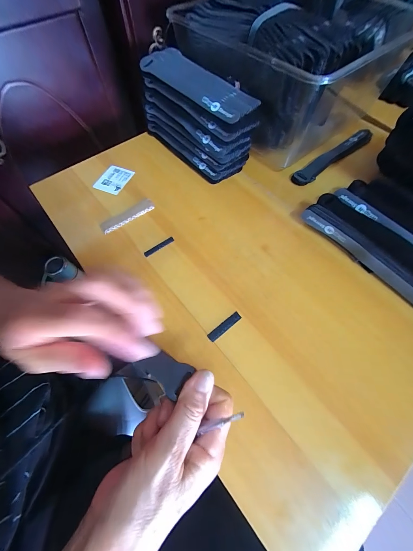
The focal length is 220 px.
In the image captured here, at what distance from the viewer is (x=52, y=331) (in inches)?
5.19

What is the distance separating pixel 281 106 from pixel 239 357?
0.355m

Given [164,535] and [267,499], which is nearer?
[164,535]

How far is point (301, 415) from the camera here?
0.754 feet

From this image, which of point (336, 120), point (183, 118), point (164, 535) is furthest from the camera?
point (336, 120)

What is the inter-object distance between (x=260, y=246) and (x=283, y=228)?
51mm

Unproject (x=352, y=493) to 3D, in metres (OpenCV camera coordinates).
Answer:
(0.132, 0.196, 0.201)

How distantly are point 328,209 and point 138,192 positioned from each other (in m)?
0.291

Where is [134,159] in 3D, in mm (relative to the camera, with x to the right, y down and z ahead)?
(-133, -213, 410)

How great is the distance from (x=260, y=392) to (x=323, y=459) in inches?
3.12

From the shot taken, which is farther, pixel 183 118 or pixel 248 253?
pixel 183 118

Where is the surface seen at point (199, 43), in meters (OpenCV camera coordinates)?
(-0.010, -0.361, 0.347)

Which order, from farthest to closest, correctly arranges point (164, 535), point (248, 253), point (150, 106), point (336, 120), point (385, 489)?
point (336, 120) → point (150, 106) → point (248, 253) → point (385, 489) → point (164, 535)

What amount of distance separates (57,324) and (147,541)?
0.139 metres

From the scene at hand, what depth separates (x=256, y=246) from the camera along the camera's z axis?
323 mm

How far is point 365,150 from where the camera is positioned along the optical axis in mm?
417

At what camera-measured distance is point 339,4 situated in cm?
46.8

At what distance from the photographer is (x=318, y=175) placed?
0.382 meters

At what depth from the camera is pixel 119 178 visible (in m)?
0.384

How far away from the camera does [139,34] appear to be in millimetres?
401

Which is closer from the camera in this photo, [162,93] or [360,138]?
[162,93]

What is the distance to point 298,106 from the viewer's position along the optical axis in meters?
0.334

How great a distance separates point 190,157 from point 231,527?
48.7 centimetres
